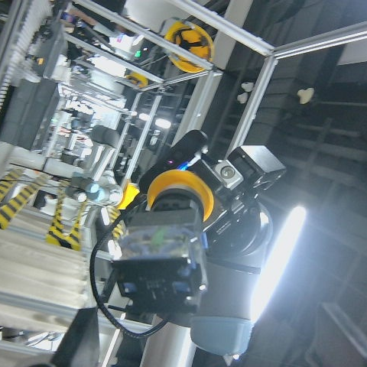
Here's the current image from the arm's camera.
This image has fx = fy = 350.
- How far left or right should I steer the arm to line up with the button @ <164, 245>?
- I'd say 20 millimeters left.
- Homework: in the wrist camera image, how far above or below the gripper axis is the button @ <164, 245>?
- About 21 millimeters up.
- Moving forward 80 millimeters along where it's aimed, does the hand stay short of the button @ <164, 245>? Yes or no?
- no
